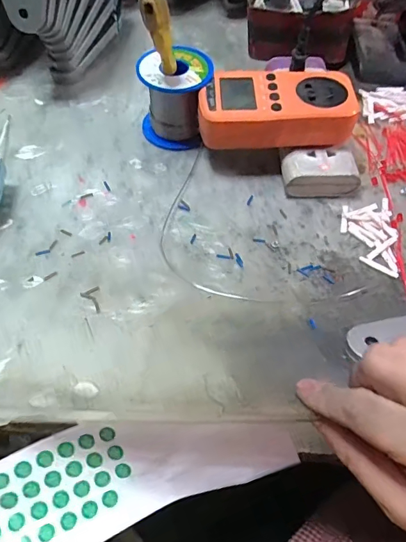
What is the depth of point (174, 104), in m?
0.366
